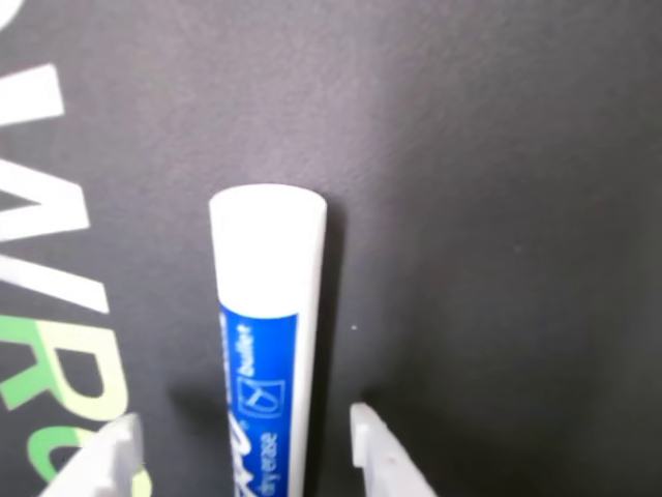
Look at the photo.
> please estimate depth for the marker at (268,259)
Give it in metres. Return JSON.
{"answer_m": 0.053}
> From where this photo was taken, how far away is the spot at pixel (55,287) (metres)? Return JSON.
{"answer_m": 0.077}
> is the spot at pixel (269,398) nearer to camera compared to the spot at pixel (500,425)
Return JSON.
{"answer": true}
> Does the gap between the lens and the spot at pixel (498,166) exceed 0.04 metres? Return JSON.
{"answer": true}
